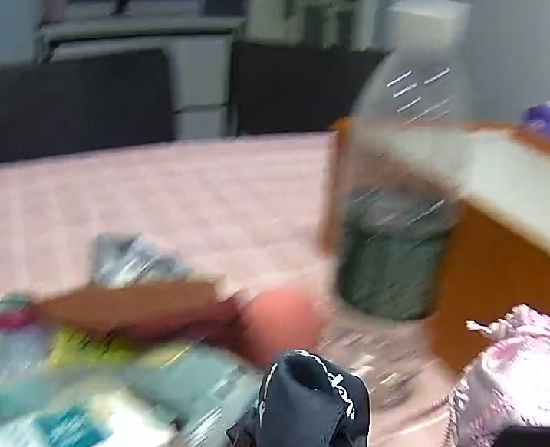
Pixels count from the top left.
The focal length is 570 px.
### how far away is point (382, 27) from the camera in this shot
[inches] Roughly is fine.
Point (382, 27) sits about 57 inches away.

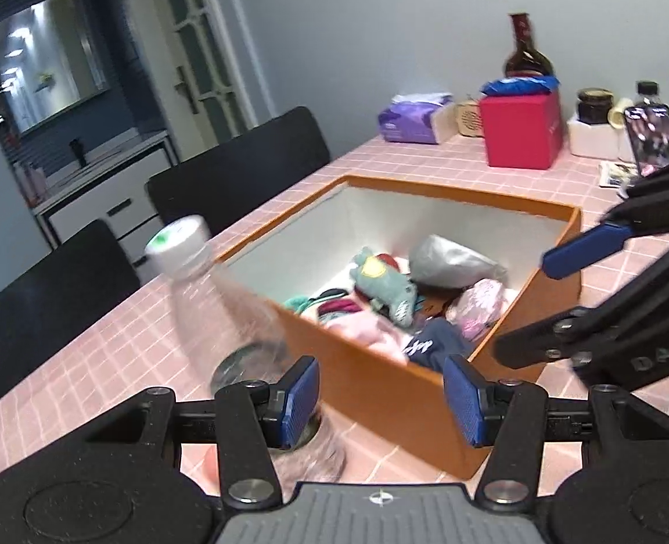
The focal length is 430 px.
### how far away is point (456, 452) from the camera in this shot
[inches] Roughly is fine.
Point (456, 452) sits about 10 inches away.

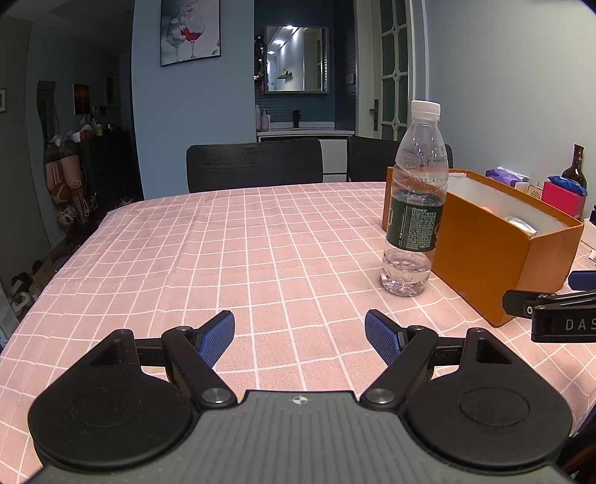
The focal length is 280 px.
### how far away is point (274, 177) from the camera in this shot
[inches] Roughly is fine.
Point (274, 177) sits about 32 inches away.

